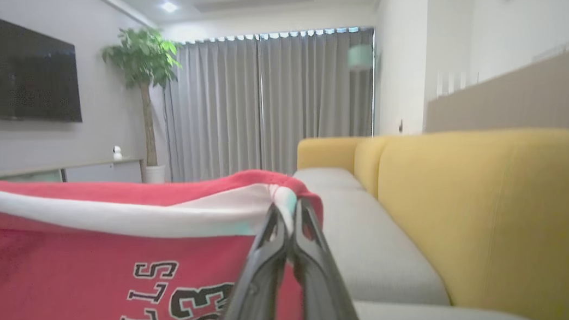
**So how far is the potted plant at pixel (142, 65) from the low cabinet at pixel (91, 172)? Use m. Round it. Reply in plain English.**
Looks like 1.4 m.

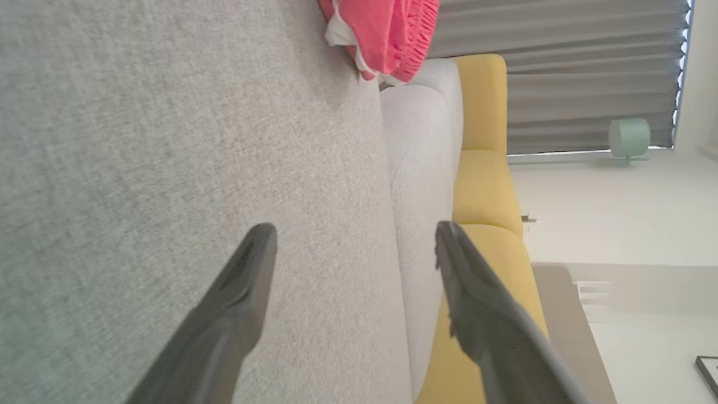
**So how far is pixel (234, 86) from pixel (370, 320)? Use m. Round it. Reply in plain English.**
Looks like 0.2 m.

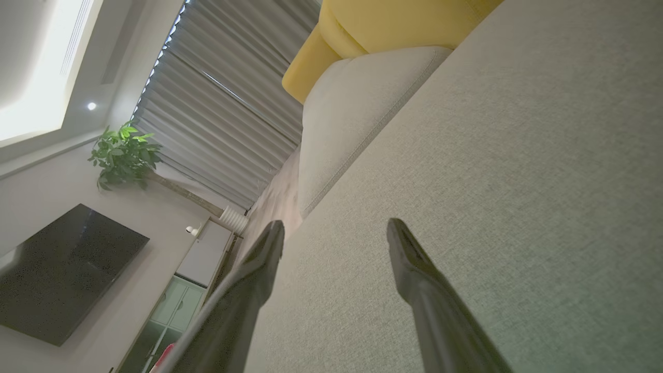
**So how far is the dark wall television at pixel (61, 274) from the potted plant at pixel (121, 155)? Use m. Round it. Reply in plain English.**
Looks like 1.5 m.

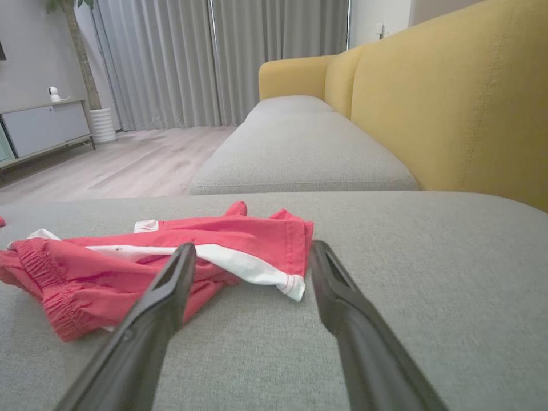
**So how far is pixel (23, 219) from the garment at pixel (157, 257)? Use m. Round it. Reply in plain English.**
Looks like 0.4 m.

